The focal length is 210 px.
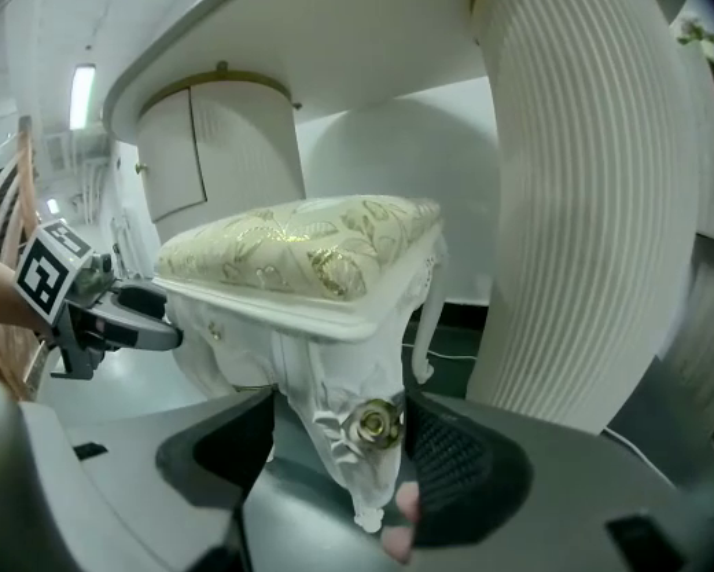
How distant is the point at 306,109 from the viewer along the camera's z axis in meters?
0.49

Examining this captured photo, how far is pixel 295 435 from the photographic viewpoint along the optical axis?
37.6 centimetres

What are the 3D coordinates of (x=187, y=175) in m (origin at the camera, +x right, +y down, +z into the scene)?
(-0.291, -0.196, 0.270)

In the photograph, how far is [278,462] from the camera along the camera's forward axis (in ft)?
1.06

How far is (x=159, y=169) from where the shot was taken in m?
0.25

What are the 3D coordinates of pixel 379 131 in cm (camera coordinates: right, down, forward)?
(7.6, -47.1, 55.2)

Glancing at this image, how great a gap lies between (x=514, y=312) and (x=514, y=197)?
15.1 cm

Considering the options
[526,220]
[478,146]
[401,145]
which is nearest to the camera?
[526,220]

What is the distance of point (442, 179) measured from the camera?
1.781 feet

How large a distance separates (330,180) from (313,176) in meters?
0.07

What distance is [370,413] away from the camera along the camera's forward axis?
7.4 centimetres

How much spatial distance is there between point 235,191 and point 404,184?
474 mm

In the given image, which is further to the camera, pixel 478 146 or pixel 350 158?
pixel 350 158

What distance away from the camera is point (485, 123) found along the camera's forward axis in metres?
0.43

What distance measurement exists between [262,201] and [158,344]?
0.996 feet

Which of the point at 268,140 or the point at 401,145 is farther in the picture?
the point at 401,145

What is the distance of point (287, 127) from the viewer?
14.73 inches

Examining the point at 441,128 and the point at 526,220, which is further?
the point at 441,128

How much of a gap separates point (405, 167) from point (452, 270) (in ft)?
1.14

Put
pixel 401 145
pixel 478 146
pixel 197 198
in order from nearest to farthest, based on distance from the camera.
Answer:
1. pixel 197 198
2. pixel 478 146
3. pixel 401 145

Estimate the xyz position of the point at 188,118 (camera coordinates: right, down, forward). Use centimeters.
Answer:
(-28.1, -29.0, 23.3)

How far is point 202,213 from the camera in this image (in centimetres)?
30.0

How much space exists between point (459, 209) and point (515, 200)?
1.203ft
